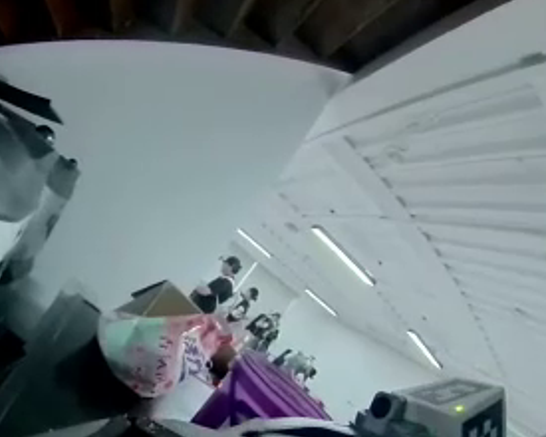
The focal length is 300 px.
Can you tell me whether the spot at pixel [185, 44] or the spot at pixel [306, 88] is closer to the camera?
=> The spot at pixel [185, 44]
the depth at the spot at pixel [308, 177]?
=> Around 3.38 metres
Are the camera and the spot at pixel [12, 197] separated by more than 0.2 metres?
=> Yes
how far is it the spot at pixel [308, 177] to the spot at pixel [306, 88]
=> Around 1.62 metres
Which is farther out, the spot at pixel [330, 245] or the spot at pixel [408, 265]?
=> The spot at pixel [330, 245]
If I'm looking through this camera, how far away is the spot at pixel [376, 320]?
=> Around 5.47 metres
